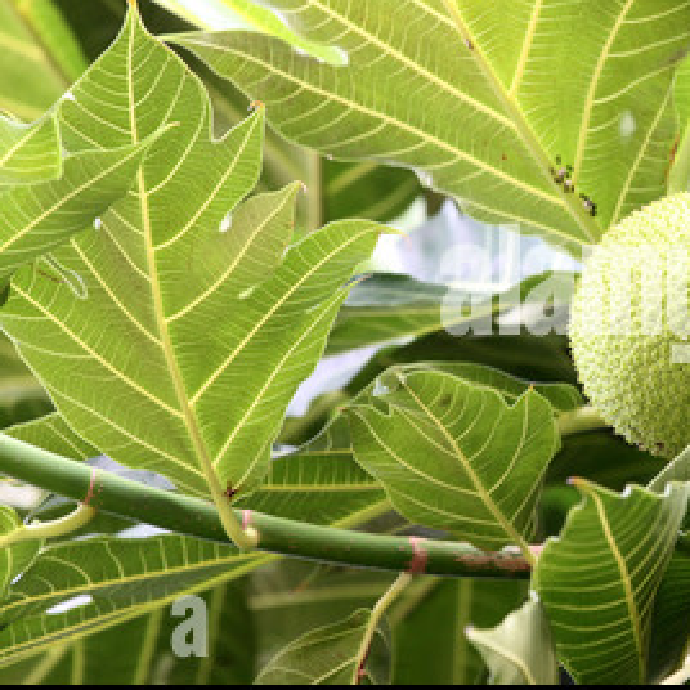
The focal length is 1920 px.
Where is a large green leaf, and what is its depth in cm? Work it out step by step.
Position in the image: (456, 451)
Opposite edges: (356, 402), (536, 493)
Apparent span = sqrt((536 - 356)^2 + (493 - 402)^2) = 202 px
Actual span: about 9.6 cm
Distance from the camera = focal length * actual span / apparent span = 1920 * 9.6 / 202 = 91.2 cm
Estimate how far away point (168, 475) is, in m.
0.93
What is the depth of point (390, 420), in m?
0.90
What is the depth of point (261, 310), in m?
0.93
